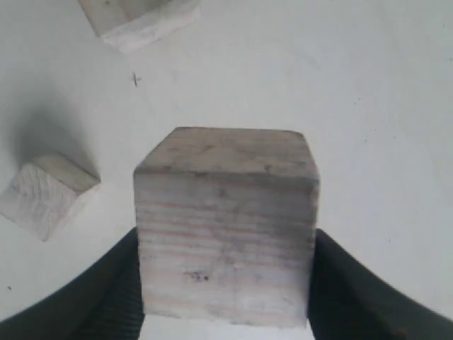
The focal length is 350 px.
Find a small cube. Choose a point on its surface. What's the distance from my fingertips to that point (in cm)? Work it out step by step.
Where the fingertips would meet: at (223, 249), depth ≈ 12.0 cm
Small cube: at (46, 195), depth ≈ 21.5 cm
Ahead = object depth - fingertip depth = 21.5 - 12.0 = 9.5 cm
Right of the fingertips ≈ -10.9 cm
Down from the fingertips ≈ -0.8 cm
Distance = √(ahead² + right² + down²) = √(9.5² + (-10.9)² + (-0.8)²) = 14.5 cm
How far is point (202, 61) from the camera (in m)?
0.245
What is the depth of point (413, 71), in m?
0.249
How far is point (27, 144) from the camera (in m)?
0.252
